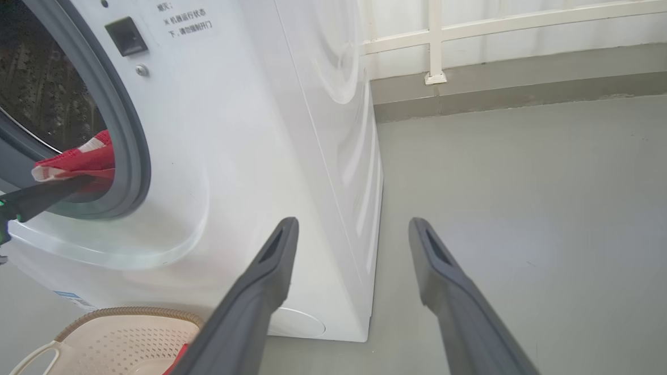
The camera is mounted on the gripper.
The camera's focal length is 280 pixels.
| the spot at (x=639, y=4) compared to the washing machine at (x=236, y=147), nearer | the washing machine at (x=236, y=147) |
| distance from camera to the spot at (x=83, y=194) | 31.4 cm |
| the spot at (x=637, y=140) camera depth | 59.6 cm |
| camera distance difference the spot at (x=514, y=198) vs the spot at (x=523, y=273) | 12.5 cm |
